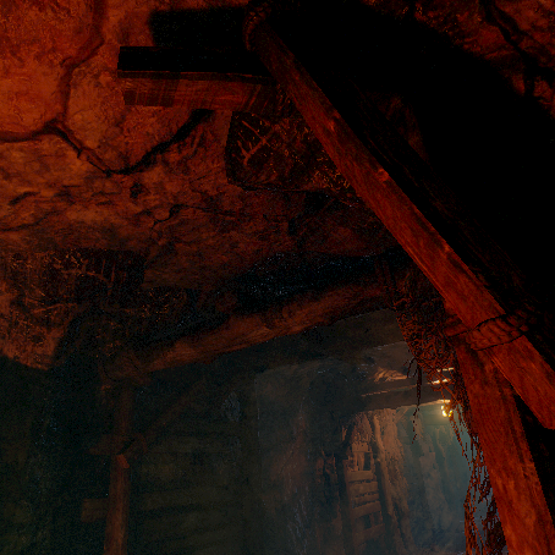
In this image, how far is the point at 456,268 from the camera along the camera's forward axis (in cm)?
122

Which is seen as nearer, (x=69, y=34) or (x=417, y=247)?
(x=417, y=247)

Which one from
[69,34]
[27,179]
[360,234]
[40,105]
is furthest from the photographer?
[360,234]

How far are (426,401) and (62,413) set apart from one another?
279 inches

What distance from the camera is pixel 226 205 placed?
3221mm

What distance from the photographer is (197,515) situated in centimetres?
541

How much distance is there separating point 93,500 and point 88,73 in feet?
14.3

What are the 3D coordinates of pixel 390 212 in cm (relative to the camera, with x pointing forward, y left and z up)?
(139, -39, 22)

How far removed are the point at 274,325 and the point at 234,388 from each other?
3.26 metres

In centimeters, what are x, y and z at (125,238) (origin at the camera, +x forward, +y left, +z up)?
(360, 143, 35)

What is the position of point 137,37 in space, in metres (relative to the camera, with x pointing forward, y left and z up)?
(1.95, 0.69, 1.17)

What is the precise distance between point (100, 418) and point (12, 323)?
1576 millimetres

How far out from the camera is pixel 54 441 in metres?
4.27

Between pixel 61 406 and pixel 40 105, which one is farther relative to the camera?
pixel 61 406

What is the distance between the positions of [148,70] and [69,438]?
437cm

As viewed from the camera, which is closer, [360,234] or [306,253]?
[360,234]

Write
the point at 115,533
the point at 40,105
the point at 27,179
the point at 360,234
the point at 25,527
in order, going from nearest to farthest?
the point at 40,105 → the point at 27,179 → the point at 360,234 → the point at 25,527 → the point at 115,533

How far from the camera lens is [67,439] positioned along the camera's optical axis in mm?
4425

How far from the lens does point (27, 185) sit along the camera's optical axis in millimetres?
2711

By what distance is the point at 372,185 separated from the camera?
1413 millimetres

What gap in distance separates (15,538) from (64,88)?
4.26 m

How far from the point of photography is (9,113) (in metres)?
2.13

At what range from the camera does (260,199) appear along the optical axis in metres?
3.17
